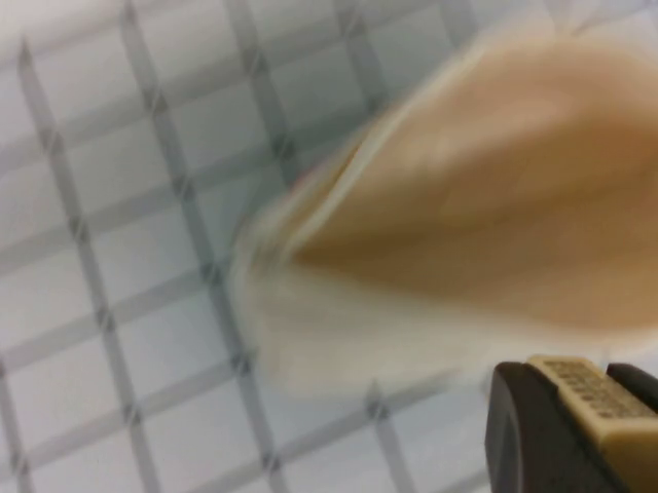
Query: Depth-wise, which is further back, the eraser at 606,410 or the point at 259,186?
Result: the point at 259,186
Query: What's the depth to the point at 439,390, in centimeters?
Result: roughly 27.8 cm
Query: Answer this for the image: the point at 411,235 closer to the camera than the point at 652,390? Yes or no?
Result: no
